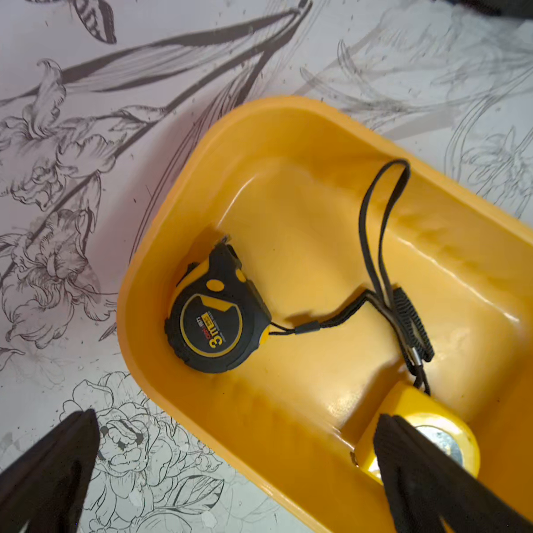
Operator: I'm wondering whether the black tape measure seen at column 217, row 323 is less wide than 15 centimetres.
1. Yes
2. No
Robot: 1
